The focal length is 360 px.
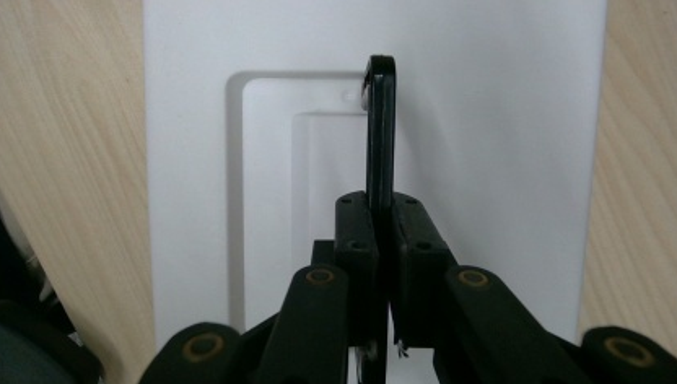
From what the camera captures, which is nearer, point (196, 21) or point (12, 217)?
point (196, 21)

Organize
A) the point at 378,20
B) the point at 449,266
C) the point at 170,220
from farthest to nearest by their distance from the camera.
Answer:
the point at 170,220
the point at 378,20
the point at 449,266

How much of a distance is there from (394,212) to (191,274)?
14.7cm

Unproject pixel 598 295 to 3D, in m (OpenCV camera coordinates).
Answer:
(0.161, 0.064, 0.217)

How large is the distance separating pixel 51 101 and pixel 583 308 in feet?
1.111

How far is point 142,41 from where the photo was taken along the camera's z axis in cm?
19.7

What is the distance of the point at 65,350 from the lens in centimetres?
19.9

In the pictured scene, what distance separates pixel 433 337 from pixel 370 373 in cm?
2.2

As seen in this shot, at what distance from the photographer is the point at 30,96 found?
0.199 metres

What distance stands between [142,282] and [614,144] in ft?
0.957

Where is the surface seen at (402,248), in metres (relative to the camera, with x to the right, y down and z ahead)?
(0.014, 0.013, 0.080)

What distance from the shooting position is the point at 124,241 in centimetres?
20.8

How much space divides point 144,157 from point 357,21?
5.51 inches

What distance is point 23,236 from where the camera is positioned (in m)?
0.216

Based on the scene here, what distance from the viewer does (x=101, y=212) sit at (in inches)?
8.10

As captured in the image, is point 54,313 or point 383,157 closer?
point 383,157

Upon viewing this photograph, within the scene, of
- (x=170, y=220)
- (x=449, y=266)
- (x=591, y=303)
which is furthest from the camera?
(x=591, y=303)

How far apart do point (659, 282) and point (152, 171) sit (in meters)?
0.309

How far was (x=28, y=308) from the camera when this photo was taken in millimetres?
211

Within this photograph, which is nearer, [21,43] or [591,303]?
[21,43]

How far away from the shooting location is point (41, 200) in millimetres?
205

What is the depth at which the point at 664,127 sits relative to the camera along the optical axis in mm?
207

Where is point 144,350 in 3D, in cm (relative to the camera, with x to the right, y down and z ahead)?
(-11.8, 9.7, 21.4)
